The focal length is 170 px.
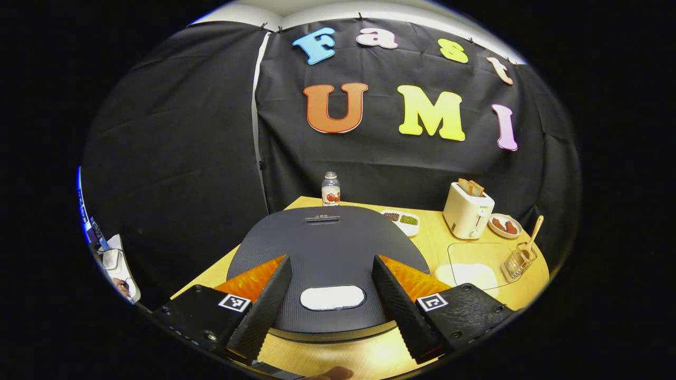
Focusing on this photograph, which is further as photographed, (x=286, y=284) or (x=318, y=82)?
(x=318, y=82)

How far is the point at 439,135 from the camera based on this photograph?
62.2 cm

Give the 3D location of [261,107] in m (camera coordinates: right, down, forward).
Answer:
(-0.402, -0.509, 0.723)

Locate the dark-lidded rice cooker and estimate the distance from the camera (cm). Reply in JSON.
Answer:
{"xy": [327, 243], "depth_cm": 18.3}

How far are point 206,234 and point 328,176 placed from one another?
2.303 ft

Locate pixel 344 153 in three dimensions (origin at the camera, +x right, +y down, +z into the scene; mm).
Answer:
(33, -197, 750)

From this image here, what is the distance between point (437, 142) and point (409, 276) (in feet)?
2.43

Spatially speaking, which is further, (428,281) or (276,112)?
(276,112)

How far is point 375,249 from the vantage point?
0.559ft

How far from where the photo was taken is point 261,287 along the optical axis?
0.09m

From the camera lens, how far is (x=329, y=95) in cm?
67.0

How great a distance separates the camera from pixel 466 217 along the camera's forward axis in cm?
39.2

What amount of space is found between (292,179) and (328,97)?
50.5 centimetres

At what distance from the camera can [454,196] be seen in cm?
48.7

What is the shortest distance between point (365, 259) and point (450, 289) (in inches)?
3.86

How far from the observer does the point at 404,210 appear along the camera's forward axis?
0.67 m

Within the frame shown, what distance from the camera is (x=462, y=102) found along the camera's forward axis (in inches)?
20.38

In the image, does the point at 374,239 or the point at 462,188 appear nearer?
the point at 374,239

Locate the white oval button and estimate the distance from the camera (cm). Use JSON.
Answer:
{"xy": [333, 296], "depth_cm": 10.9}
